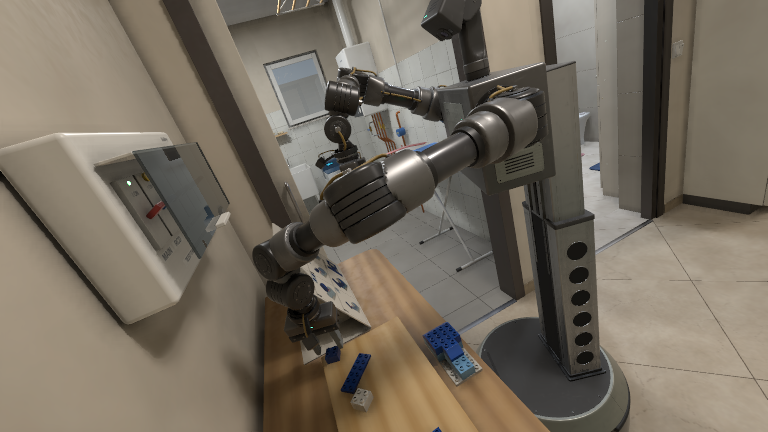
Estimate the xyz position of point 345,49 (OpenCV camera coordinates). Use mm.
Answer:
(-393, -1700, 3060)

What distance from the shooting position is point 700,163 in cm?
205.2

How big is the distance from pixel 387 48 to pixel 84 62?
2648 millimetres

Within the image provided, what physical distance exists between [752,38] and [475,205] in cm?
176.3

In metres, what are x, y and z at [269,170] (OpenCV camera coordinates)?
(-0.468, -0.186, 1.225)

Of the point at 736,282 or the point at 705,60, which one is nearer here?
the point at 736,282

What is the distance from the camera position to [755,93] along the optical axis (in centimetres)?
170.3

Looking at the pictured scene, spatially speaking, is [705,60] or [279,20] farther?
[279,20]

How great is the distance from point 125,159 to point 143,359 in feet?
0.887

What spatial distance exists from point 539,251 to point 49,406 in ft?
3.754

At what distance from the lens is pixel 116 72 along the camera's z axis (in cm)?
73.6

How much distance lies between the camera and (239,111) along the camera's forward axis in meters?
1.089

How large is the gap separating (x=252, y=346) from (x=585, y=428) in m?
1.090

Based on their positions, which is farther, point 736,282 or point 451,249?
point 451,249

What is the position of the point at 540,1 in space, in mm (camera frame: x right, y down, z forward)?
(736, -1009, 1410)

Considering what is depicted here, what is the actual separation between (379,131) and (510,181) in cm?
307.5

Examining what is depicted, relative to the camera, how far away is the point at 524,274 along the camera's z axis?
6.094 ft

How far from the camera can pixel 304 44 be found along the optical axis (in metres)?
3.799

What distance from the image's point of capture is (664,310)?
151.8 centimetres

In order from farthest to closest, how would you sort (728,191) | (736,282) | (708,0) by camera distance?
(728,191), (708,0), (736,282)

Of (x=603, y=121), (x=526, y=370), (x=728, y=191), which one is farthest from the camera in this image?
(x=603, y=121)

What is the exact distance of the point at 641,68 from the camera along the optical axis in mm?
1924

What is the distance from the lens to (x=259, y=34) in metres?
3.605
